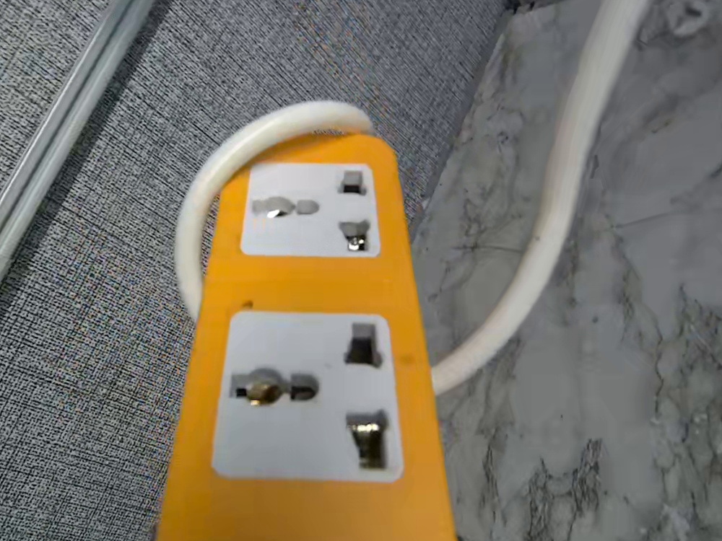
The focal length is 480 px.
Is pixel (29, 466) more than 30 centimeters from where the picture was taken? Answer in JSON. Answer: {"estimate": true}
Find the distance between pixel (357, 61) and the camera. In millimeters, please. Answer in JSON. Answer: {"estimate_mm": 678}
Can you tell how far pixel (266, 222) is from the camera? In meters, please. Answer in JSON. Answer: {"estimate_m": 0.102}
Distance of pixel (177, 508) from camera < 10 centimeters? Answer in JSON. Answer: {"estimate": true}
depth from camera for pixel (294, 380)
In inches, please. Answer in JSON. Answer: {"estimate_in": 3.2}
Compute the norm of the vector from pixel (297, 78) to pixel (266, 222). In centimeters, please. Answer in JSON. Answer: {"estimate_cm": 57.0}
